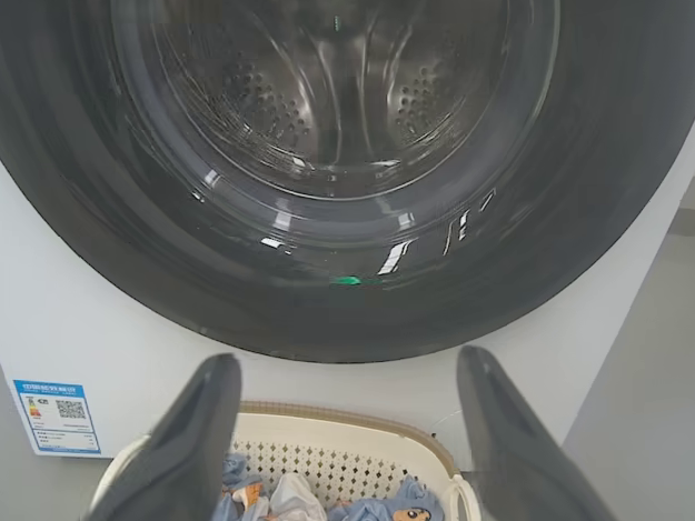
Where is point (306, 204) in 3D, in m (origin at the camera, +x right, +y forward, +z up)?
(-0.034, 0.453, 0.045)

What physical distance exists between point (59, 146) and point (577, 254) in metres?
0.366

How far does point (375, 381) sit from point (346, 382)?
27 mm

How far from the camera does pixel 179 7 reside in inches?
14.58

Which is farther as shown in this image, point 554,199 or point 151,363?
point 151,363

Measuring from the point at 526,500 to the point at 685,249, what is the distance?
4.105 ft

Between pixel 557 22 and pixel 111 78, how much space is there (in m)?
0.292

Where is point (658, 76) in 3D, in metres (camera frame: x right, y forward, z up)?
(0.190, 0.326, 0.113)

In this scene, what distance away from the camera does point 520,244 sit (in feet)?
1.315

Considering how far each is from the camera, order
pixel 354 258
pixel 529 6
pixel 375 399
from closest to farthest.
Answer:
pixel 529 6 → pixel 354 258 → pixel 375 399

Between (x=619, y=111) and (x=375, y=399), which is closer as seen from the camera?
(x=619, y=111)

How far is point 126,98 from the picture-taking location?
376mm

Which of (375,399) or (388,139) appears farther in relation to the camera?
(375,399)

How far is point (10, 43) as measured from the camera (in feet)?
1.072

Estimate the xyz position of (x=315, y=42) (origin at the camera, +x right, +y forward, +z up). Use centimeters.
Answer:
(-2.3, 39.4, 15.6)

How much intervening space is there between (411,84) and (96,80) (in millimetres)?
218

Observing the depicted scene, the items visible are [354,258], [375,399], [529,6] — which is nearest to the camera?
[529,6]

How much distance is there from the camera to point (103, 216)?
0.389 m

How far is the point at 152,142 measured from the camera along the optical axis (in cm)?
39.7

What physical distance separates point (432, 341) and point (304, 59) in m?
0.237

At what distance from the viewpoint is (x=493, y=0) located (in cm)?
35.6

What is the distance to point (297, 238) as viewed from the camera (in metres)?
0.444

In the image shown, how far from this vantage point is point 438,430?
0.560m
